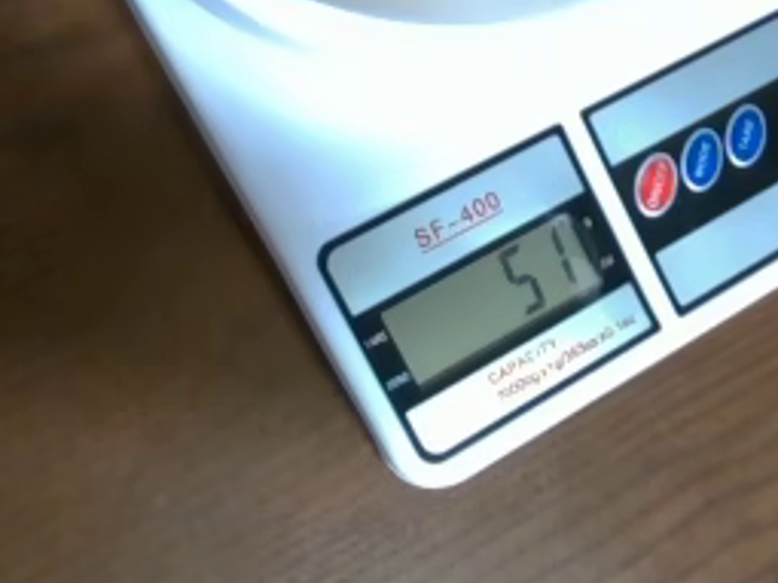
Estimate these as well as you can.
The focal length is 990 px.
To slip past the scale located at <538, 187> without contact, should the gripper travel along the right or left part of the frame?
Answer: left
If the display gets towed away from the middle of the image, which side goes first, left or right?
Answer: right
